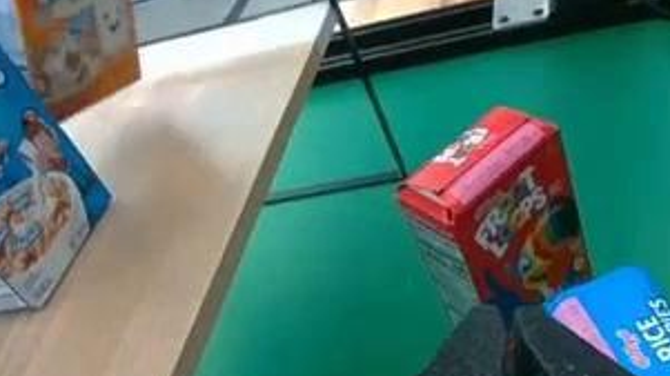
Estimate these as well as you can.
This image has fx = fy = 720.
farther-by the spot at (370, 172) vs the spot at (657, 172)	0.118 m.
the spot at (639, 196) rearward offset from the spot at (3, 96)	0.117 m.
the spot at (341, 341) depth (from camera)	0.444 m.
depth of the spot at (156, 250)	0.321 m.
the spot at (3, 96) to the spot at (370, 172) straight line	0.296 m.
